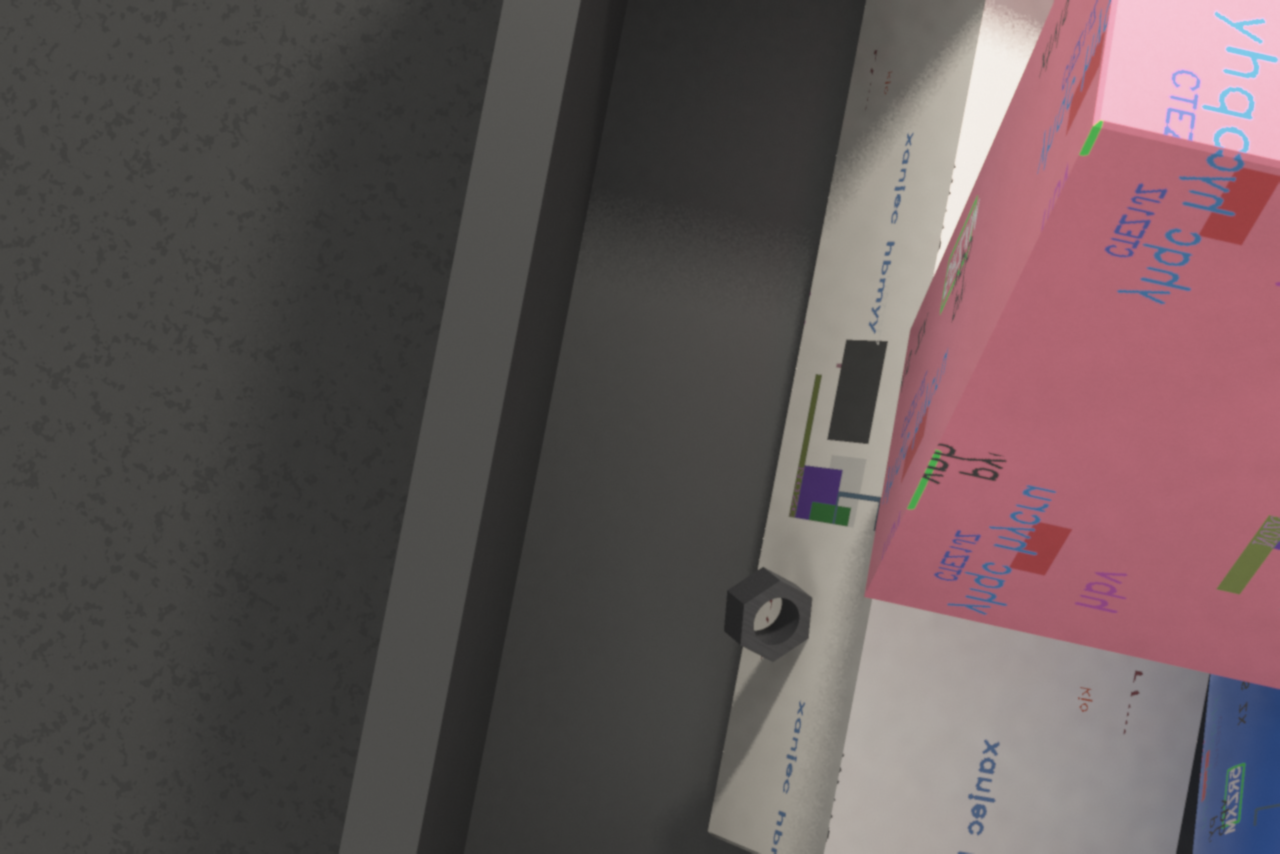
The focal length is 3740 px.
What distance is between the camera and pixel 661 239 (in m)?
0.854

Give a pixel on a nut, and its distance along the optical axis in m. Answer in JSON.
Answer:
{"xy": [782, 627], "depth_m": 0.791}

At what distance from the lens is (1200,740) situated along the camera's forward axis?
84.8cm

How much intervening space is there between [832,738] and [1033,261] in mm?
212

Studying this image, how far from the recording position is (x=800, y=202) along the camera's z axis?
0.854 meters

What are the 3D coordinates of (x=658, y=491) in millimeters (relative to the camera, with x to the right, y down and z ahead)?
(4, 15, 852)

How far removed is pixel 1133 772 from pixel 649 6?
8.29 inches

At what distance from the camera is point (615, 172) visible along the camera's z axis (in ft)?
2.805

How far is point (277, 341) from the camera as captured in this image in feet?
2.816

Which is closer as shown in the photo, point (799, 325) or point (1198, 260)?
point (1198, 260)

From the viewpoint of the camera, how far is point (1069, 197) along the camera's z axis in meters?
0.555

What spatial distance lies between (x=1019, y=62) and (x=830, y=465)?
96 millimetres

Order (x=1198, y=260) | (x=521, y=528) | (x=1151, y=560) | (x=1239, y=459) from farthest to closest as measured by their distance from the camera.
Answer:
(x=521, y=528) → (x=1151, y=560) → (x=1239, y=459) → (x=1198, y=260)

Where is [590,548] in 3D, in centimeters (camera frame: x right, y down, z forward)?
(-1.1, 2.8, 85.2)

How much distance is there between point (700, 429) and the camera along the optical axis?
0.853m

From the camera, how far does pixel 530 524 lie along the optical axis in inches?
33.58

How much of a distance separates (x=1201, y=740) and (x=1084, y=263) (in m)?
0.298

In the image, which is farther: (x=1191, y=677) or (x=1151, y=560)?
(x=1191, y=677)
